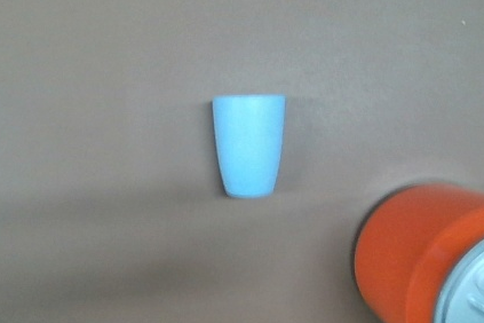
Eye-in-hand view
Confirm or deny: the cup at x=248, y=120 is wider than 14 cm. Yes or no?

no

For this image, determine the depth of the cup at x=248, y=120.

The cup at x=248, y=120 sits about 17.7 in away.

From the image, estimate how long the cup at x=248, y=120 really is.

Roughly 4.3 in.

